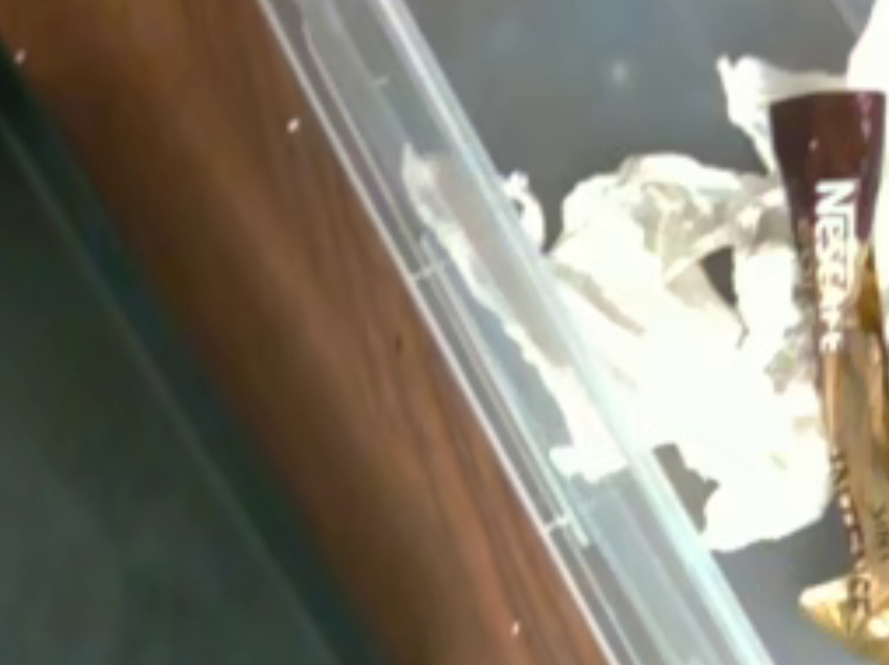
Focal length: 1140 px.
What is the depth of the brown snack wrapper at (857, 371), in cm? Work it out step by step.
Actual size ~ 16.9 cm
Endpoints: (839, 91), (877, 661)
Apparent size = sqrt((877 - 839)**2 + (661 - 91)**2) = 571 px
Distance = focal length * actual size / apparent size = 1140 * 16.9 / 571 = 33.7 cm
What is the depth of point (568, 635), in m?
0.348
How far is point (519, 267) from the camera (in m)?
0.265
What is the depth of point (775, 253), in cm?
33.2
